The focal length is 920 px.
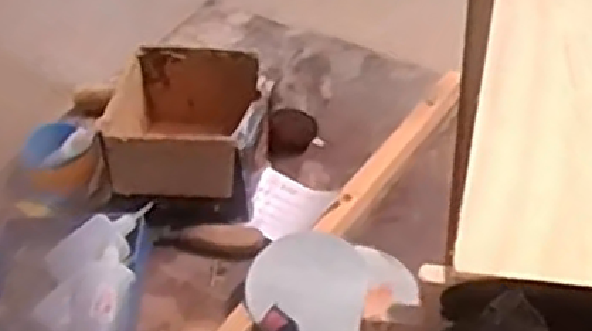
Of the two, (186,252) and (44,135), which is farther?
(44,135)

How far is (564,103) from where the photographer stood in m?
0.28

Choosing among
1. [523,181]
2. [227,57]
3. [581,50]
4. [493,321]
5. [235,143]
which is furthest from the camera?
[227,57]

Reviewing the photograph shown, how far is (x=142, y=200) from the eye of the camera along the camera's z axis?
867 mm

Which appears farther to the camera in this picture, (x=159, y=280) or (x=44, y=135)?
(x=44, y=135)

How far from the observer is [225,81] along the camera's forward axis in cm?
93.9

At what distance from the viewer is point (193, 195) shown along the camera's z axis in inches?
33.61

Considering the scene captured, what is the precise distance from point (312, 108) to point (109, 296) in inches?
11.35

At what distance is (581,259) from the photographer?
198mm

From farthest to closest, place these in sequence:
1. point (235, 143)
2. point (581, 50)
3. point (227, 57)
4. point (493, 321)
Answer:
point (227, 57)
point (235, 143)
point (581, 50)
point (493, 321)

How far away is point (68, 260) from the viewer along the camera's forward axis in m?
0.82

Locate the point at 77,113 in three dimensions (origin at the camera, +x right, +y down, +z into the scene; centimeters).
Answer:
(-23.8, -5.6, 100.7)

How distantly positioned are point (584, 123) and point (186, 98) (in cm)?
72.4

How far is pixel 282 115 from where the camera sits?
938 mm

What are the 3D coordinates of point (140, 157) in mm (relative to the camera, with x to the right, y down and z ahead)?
(-141, -7, 840)

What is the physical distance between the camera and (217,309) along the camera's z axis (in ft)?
2.71

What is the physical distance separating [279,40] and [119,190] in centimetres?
32.4

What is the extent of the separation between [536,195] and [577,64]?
0.353 feet

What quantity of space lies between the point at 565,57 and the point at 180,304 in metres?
0.56

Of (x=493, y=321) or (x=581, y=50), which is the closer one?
(x=493, y=321)

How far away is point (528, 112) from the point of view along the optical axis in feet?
0.90

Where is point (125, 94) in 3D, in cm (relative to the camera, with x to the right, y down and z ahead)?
(-16.6, -6.9, 89.8)

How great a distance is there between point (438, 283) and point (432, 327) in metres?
0.01
